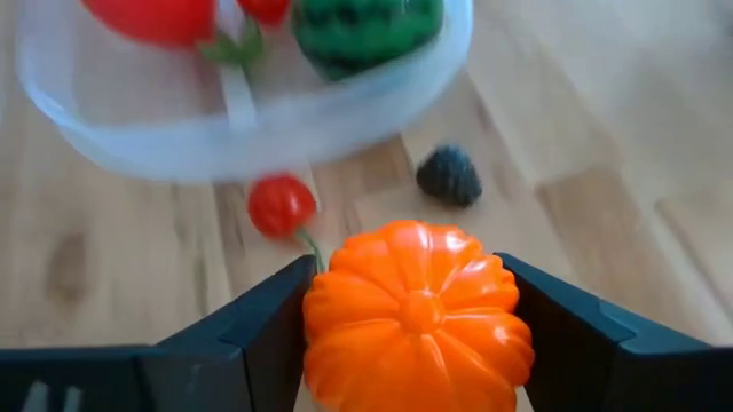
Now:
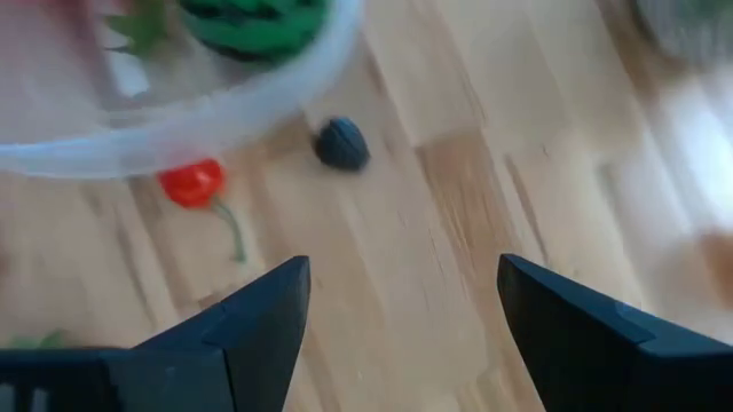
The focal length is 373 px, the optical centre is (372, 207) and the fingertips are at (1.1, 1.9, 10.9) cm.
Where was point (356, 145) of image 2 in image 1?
[467, 175]
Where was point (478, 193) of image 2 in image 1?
[622, 241]
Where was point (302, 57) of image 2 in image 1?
[411, 60]
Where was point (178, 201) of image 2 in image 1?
[260, 228]
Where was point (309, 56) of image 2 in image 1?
[418, 60]
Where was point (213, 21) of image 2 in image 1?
[326, 26]
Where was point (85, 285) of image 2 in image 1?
[150, 321]
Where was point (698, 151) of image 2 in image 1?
out of view
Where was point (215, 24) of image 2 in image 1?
[327, 29]
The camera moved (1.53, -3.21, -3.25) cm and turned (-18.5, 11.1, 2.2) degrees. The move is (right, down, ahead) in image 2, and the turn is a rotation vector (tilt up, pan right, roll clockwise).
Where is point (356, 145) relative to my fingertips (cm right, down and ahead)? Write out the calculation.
Match in image 1: (467, 175)
Lens distortion: small
With the camera's turn undone = (467, 175) rotated by (18.5, -11.1, -2.2) degrees = (393, 46)
Disparity in y = 46 − 145 = -99 px
Pixels from centre = 46 − 207 = -161 px
Depth = (focal length × move down − pixels from centre × move ahead) ÷ disparity = (373 × (-3.21) − (-161) × (-3.25)) ÷ (-99) = (-1197.33 − 523.25) ÷ (-99) = -1720.58 ÷ (-99) = 17.4 cm
Right of the camera = (x − centre x) × depth ÷ focal length = (356 − 372) × 17.4 ÷ 373 = -0.7 cm
Down from the camera = (y − centre y) × depth ÷ focal length = (145 − 207) × 17.4 ÷ 373 = -2.9 cm
Offset = (right, down, depth) − fingertips = (-0.7, -2.9, 17.4) − (1.1, 1.9, 10.9) = (-1.8, -4.8, 6.5) cm
Between the fingers? no
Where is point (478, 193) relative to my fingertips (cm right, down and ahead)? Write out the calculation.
Match in image 1: (622, 241)
Lens distortion: small
With the camera's turn undone = (622, 241) rotated by (18.5, -11.1, -2.2) degrees = (532, 114)
Disparity in y = 114 − 193 = -79 px
Pixels from centre = 114 − 207 = -93 px
Depth = (focal length × move down − pixels from centre × move ahead) ÷ disparity = (373 × (-3.21) − (-93) × (-3.25)) ÷ (-79) = (-1197.33 − 302.25) ÷ (-79) = -1499.58 ÷ (-79) = 19.0 cm
Right of the camera = (x − centre x) × depth ÷ focal length = (478 − 372) × 19.0 ÷ 373 = 5.4 cm
Down from the camera = (y − centre y) × depth ÷ focal length = (193 − 207) × 19.0 ÷ 373 = -0.7 cm
Offset = (right, down, depth) − fingertips = (5.4, -0.7, 19.0) − (1.1, 1.9, 10.9) = (4.3, -2.6, 8.1) cm
Between the fingers? no
